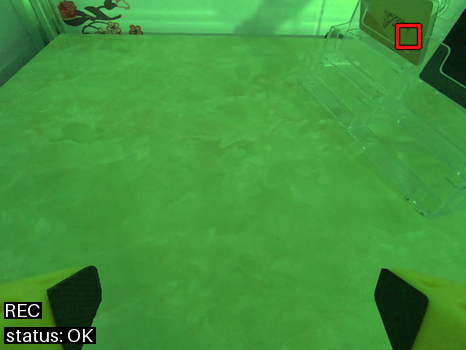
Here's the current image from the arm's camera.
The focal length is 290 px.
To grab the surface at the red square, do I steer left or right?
Right
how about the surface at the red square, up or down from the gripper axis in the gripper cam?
Up
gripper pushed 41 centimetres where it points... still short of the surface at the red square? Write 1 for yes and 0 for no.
0
